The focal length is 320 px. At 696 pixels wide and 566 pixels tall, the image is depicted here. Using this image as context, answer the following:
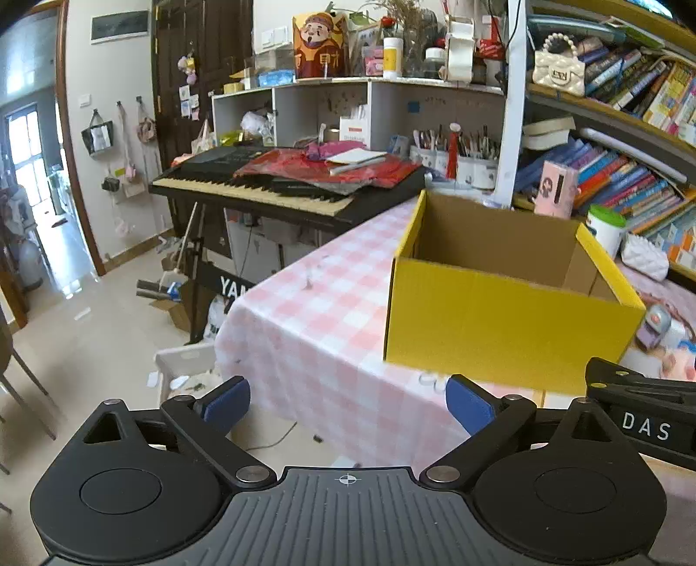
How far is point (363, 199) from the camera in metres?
0.665

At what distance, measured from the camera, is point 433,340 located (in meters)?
0.286

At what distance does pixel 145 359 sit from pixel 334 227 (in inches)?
48.41

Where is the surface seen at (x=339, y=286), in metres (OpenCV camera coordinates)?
(-0.013, -0.019, 0.437)

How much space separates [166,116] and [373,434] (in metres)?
2.436

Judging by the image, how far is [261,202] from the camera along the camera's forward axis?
0.722 metres

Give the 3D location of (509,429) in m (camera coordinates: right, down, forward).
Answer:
(0.043, 0.035, 0.075)

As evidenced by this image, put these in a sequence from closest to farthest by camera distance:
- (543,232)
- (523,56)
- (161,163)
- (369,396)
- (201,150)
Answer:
(369,396), (543,232), (523,56), (201,150), (161,163)

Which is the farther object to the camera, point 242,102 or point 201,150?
point 201,150

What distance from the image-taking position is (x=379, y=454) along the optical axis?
1.235 ft

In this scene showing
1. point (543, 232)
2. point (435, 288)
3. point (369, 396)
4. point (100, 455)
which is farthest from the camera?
point (543, 232)

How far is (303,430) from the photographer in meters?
1.060

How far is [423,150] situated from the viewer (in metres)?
0.909

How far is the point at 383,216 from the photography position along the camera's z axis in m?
0.653

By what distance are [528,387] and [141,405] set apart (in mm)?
1358

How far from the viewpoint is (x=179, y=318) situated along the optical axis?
4.657ft

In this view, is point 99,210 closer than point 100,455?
No

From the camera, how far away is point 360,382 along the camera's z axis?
32.6cm

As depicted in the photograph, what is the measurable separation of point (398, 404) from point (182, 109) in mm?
2228

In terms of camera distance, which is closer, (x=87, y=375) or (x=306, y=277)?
(x=306, y=277)

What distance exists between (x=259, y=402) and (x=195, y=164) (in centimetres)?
94.6

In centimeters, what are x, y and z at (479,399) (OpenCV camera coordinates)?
(4.6, 3.5, 10.5)

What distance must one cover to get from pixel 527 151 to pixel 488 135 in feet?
0.764
